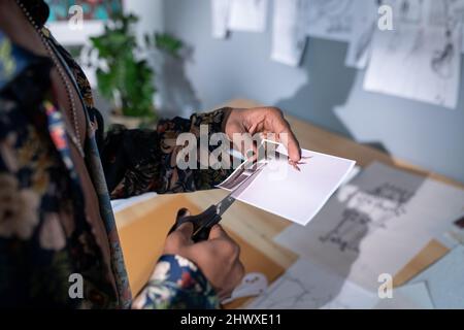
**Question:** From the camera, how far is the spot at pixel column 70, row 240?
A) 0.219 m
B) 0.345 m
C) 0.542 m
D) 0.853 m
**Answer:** C) 0.542 m

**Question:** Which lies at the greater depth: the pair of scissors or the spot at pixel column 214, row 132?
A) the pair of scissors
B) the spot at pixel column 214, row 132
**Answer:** B) the spot at pixel column 214, row 132

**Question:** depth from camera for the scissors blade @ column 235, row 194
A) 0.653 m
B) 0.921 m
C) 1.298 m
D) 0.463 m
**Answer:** A) 0.653 m

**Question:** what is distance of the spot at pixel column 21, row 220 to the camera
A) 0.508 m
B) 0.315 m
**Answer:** A) 0.508 m

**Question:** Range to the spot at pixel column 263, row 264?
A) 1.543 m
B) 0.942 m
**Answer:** B) 0.942 m

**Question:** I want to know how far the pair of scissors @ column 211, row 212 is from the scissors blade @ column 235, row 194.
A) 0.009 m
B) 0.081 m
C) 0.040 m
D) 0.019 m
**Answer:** C) 0.040 m

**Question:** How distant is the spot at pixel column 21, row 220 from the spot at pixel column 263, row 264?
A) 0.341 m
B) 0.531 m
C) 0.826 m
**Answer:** B) 0.531 m

